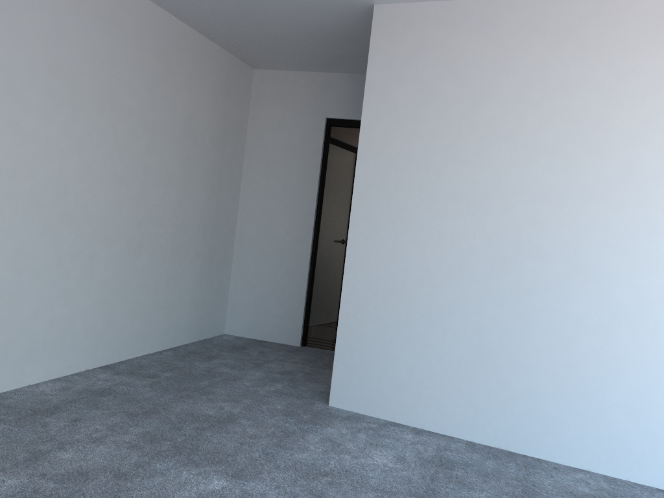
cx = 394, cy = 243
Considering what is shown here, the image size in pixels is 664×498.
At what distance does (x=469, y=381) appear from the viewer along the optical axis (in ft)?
10.5

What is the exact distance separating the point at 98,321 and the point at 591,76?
11.1 ft

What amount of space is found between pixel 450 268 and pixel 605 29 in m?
1.52

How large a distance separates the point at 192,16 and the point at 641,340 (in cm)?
365

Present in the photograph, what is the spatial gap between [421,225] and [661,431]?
64.9 inches

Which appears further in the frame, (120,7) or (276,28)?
(276,28)

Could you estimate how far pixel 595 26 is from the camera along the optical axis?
9.90 ft

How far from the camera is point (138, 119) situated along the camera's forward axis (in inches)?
154

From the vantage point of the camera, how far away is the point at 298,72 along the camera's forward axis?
5232 millimetres

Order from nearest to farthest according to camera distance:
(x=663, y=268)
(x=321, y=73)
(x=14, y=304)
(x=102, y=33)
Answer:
(x=663, y=268) < (x=14, y=304) < (x=102, y=33) < (x=321, y=73)

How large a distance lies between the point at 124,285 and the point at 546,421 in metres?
2.91

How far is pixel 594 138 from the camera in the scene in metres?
3.00

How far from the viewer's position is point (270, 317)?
5.26 metres

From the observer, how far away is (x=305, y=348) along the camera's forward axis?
514cm

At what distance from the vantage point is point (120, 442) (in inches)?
104

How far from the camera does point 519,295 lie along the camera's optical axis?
312 centimetres

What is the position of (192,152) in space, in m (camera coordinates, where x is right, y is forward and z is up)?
(-1.61, 4.55, 0.73)

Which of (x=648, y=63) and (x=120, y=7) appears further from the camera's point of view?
(x=120, y=7)

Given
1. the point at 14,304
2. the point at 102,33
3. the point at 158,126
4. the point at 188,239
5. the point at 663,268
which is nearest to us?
the point at 663,268

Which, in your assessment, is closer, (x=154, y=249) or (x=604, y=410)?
(x=604, y=410)

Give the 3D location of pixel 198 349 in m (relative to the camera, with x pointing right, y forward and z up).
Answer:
(-1.59, 4.61, -0.86)

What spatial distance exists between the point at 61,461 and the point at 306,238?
3025mm

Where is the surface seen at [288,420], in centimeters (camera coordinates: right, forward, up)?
(-59, 319, -99)
